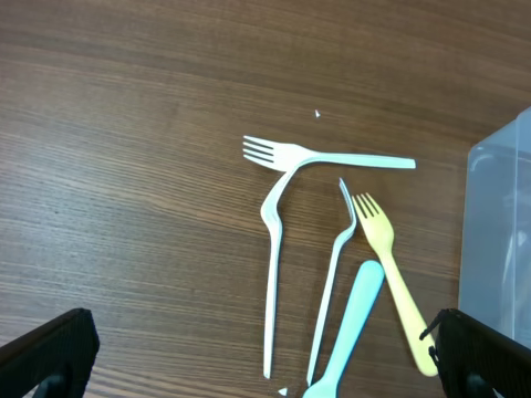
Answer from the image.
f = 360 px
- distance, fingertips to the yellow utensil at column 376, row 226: 24.0 centimetres
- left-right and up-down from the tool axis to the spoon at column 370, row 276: right by 8.6 centimetres and down by 12.1 centimetres
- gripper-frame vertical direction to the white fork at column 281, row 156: down
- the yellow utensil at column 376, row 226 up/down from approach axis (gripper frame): down by 8.7 centimetres
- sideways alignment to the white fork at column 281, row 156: right by 1.1 centimetres
